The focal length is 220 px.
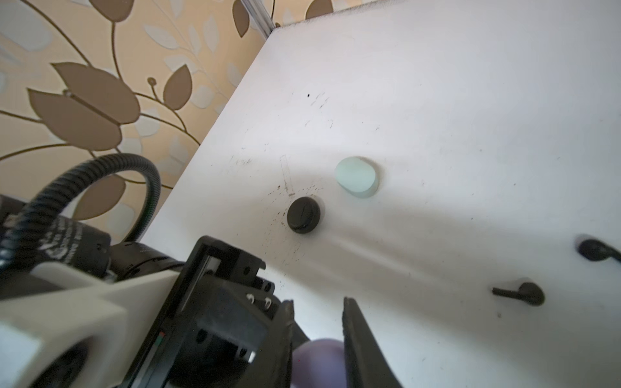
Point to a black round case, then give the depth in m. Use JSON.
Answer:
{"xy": [304, 214], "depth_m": 0.292}

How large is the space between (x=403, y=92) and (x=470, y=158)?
14.2cm

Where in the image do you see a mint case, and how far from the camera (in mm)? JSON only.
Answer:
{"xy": [355, 177], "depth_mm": 276}

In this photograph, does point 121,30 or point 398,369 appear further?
point 121,30

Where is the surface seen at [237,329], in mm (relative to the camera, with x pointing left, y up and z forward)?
(41, -68, 111)

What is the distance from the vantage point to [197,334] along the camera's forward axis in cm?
12.1

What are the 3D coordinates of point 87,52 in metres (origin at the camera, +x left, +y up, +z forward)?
(0.443, 0.242, 0.417)

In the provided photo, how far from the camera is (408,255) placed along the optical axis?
0.234 m

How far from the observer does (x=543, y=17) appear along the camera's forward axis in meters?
0.284

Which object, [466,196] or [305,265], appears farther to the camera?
[305,265]

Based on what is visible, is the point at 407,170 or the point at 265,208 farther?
the point at 265,208

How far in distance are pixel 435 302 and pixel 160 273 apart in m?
0.224

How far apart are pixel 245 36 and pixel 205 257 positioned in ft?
2.365

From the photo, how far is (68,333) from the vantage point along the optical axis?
0.062 meters

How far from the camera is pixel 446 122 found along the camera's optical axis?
0.279 metres

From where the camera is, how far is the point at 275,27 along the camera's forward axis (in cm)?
68.9

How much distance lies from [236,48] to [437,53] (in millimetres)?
563

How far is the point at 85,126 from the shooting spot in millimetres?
433

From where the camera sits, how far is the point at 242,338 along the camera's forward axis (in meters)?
0.109
